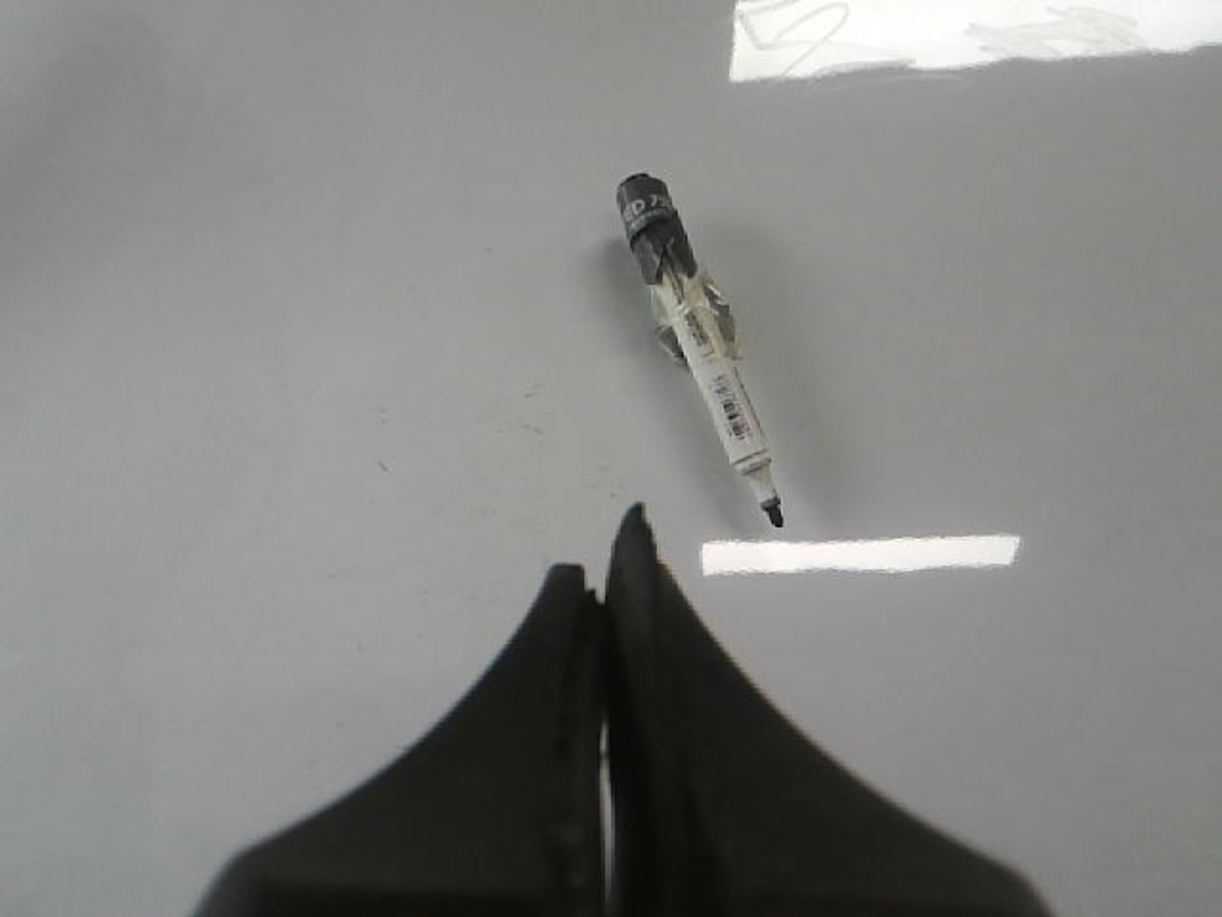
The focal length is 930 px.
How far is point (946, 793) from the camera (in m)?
0.321
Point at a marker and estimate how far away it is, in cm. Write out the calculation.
Pixel: (694, 319)
Endpoints: (638, 175), (764, 511)
Apparent size = sqrt((764 - 638)^2 + (511 - 175)^2) = 359 px
Actual size: about 12.9 cm
Depth = focal length * actual size / apparent size = 930 * 12.9 / 359 = 33.4 cm
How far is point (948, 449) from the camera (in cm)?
34.6
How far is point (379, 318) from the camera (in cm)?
36.2
